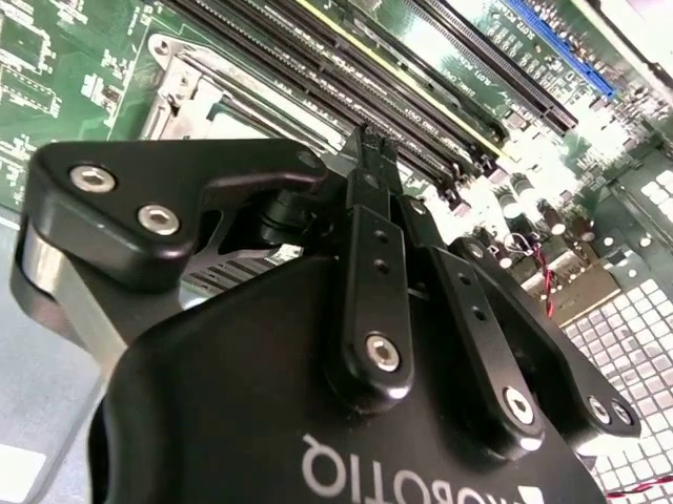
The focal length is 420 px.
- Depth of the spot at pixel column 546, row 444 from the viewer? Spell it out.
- Eight centimetres
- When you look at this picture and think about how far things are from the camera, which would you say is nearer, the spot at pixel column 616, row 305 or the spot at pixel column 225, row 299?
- The spot at pixel column 225, row 299
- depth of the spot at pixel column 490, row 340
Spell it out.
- Nine centimetres
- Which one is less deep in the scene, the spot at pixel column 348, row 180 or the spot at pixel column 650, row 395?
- The spot at pixel column 348, row 180
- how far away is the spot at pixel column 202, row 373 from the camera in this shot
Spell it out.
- Six centimetres
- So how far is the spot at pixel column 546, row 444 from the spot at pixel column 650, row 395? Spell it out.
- Eleven centimetres
